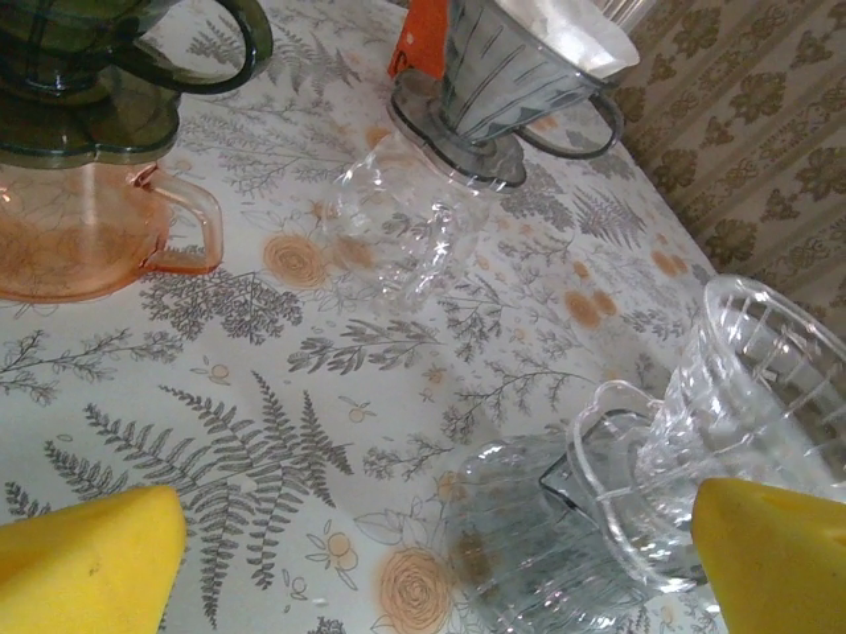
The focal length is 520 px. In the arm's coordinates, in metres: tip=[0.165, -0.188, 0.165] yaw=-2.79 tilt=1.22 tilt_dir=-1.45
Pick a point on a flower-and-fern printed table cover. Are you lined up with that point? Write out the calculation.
Flower-and-fern printed table cover: at (307, 422)
Going straight down, the gripper lands at: (225, 633)
Offset right in the picture ≈ 0.018 m
Offset up in the picture ≈ 0.095 m
Picture right, in the arm's axes = (cos(yaw), sin(yaw)) = (cos(-2.79), sin(-2.79)) = (-0.939, -0.344)
Picture up, in the arm's axes = (-sin(yaw), cos(yaw)) = (0.344, -0.939)
Move = offset right · picture right + offset up · picture up = 0.018 · (-0.939, -0.344) + 0.095 · (0.344, -0.939) = (0.016, -0.095) m
Goal = tip + move = (0.165, -0.188) + (0.016, -0.095) = (0.181, -0.283) m
Distance to move = √(0.016² + (-0.095)²) = 0.096 m
Lined up (within 0.02 m)? 0.096 ≥ 0.02, so no
